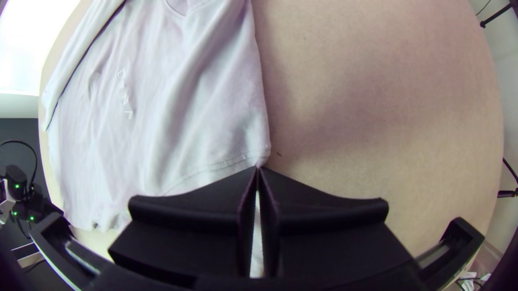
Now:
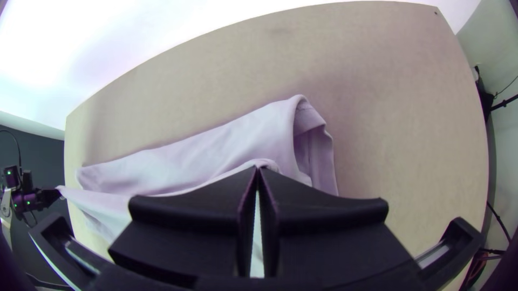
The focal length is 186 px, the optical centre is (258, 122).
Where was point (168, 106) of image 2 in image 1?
out of view
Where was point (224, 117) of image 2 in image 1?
out of view
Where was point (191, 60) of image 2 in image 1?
out of view
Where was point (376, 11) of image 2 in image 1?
out of view
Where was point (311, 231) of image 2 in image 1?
on the gripper
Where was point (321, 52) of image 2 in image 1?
out of view
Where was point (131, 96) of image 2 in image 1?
out of view
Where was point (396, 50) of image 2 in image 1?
out of view
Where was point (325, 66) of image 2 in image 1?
out of view
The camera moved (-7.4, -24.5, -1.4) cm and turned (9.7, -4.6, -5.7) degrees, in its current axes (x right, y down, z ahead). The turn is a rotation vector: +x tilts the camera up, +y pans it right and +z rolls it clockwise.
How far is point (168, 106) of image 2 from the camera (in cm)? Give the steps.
Match in image 1: out of view, so can't triangulate
Depth by eye ≈ 26.0 cm
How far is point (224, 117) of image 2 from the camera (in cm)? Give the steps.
Match in image 1: out of view, so can't triangulate
Depth by eye ≈ 22.7 cm
